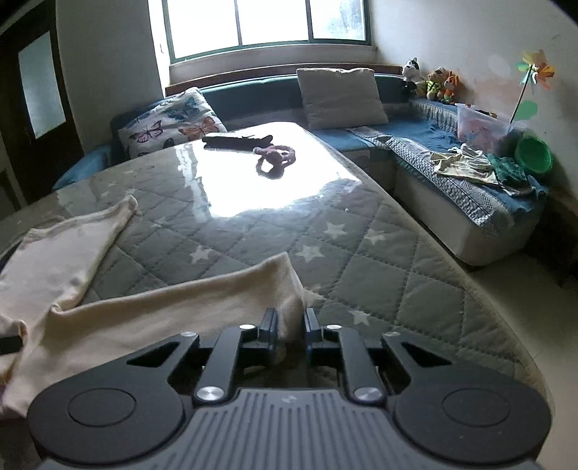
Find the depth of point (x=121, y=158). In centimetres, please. 147.1
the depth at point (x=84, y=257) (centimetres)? 25.1
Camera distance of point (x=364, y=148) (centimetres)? 135.7
